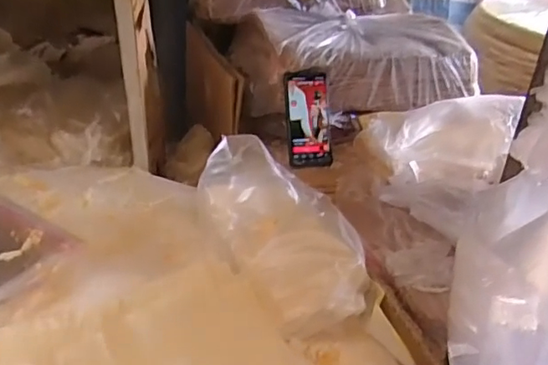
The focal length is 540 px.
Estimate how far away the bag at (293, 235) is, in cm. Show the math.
Opposite edges: (225, 137), (356, 317)
True size across the view ~ 29.0 cm
Apparent size = sqrt((356 - 225)**2 + (317 - 137)**2) = 223 px
Depth = focal length * true size / apparent size = 540 * 29.0 / 223 = 70.2 cm
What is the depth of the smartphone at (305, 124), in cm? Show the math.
Opposite edges: (304, 70), (311, 166)
True size across the view ~ 16.6 cm
Apparent size = sqrt((311 - 304)**2 + (166 - 70)**2) = 96 px
Depth = focal length * true size / apparent size = 540 * 16.6 / 96 = 93.4 cm
